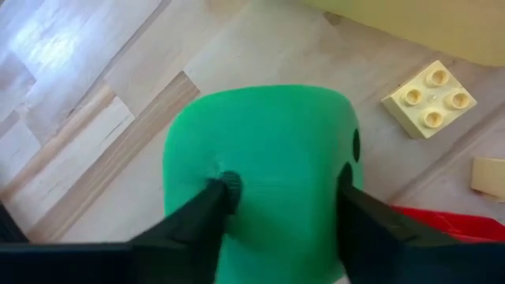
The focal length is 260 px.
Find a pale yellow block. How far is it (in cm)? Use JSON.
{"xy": [432, 99], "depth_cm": 12.9}
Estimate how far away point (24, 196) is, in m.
0.22
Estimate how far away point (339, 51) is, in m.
0.16
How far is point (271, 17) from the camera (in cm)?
16.4
